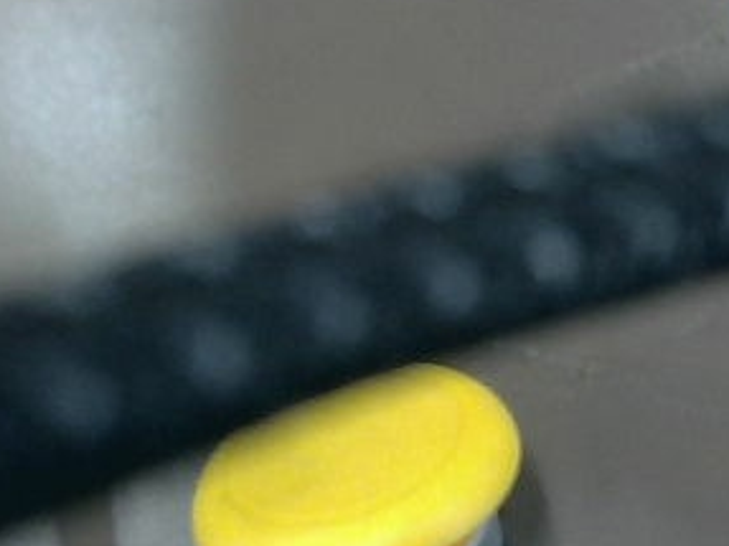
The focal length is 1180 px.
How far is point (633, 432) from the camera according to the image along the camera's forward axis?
6.39 inches

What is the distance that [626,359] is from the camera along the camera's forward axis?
15.9 centimetres

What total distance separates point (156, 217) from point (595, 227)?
0.056m

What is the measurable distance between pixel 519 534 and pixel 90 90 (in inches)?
3.28

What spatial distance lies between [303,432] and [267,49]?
4.8cm

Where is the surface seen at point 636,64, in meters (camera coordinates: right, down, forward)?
(0.034, -0.026, 0.147)

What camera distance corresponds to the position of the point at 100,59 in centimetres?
14.3

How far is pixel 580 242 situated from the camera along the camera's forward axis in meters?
0.152

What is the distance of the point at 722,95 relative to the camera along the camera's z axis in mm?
149

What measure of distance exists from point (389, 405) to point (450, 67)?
1.68 inches

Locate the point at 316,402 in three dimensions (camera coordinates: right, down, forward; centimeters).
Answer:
(-0.6, 1.7, 15.4)

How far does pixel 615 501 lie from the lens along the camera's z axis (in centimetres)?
16.5

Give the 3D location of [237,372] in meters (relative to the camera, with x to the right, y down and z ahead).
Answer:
(-0.016, 0.013, 0.153)

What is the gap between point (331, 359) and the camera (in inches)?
6.04

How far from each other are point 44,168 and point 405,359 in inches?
2.05

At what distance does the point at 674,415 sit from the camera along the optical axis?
0.162m

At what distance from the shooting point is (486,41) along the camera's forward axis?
145 millimetres

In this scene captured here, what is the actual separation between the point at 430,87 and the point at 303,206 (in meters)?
0.022
